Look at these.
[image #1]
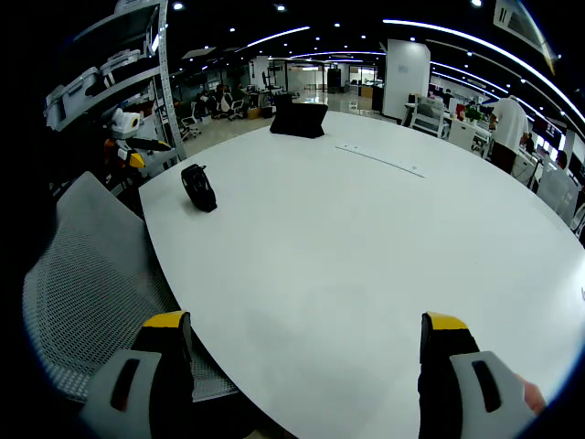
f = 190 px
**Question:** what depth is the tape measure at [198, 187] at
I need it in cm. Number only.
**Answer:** 34.8

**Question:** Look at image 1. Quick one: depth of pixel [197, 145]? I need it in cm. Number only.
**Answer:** 298.1

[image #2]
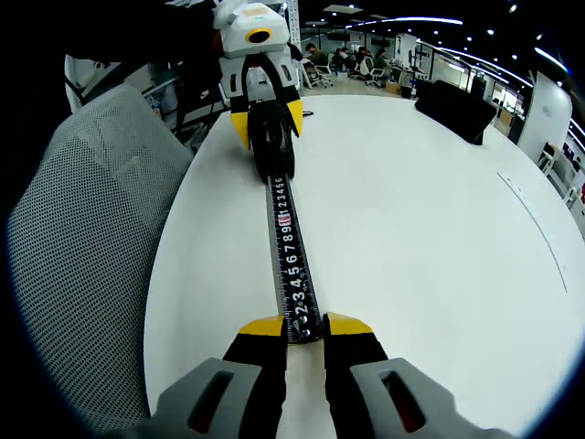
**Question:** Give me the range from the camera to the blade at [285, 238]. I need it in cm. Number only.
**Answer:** 15.8

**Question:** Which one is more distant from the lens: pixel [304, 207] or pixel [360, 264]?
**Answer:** pixel [304, 207]

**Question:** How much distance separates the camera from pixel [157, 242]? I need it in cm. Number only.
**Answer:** 19.9

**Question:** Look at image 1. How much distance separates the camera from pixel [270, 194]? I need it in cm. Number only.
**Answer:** 40.3

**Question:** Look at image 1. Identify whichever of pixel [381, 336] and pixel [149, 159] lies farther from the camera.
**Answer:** pixel [149, 159]

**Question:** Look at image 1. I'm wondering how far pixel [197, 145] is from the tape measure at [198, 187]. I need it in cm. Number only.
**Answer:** 339.6

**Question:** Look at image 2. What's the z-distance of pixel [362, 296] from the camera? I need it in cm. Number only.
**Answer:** 13.3

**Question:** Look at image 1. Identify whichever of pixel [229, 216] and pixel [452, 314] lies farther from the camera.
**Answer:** pixel [229, 216]

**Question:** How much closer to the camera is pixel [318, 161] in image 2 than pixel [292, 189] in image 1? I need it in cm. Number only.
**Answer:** 16.5

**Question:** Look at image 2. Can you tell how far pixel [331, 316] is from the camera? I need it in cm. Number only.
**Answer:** 10.2

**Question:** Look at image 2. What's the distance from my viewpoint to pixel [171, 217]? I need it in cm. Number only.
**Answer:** 20.4

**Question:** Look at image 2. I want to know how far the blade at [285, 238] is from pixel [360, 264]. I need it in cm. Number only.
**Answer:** 6.5

